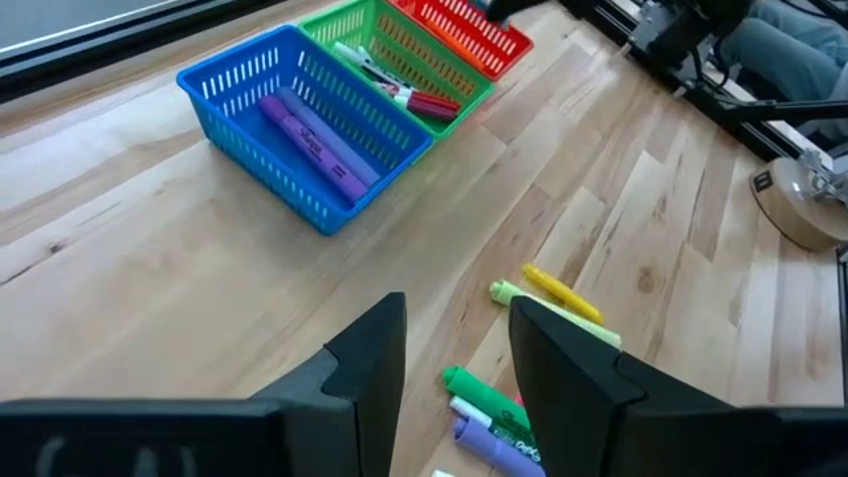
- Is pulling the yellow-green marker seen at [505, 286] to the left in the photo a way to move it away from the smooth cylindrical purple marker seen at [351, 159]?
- No
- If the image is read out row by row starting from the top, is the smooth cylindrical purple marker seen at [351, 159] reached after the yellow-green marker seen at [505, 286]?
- No
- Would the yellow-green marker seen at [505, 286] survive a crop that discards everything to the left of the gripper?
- Yes
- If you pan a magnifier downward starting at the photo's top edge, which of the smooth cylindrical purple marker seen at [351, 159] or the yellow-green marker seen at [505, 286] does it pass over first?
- The smooth cylindrical purple marker
